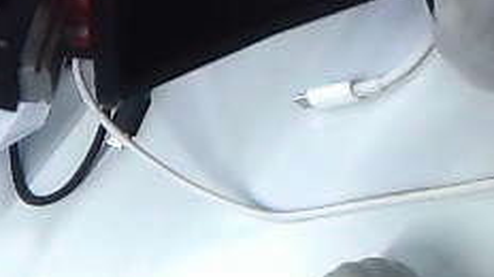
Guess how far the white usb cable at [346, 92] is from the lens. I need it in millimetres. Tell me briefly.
About 337 mm from the camera.
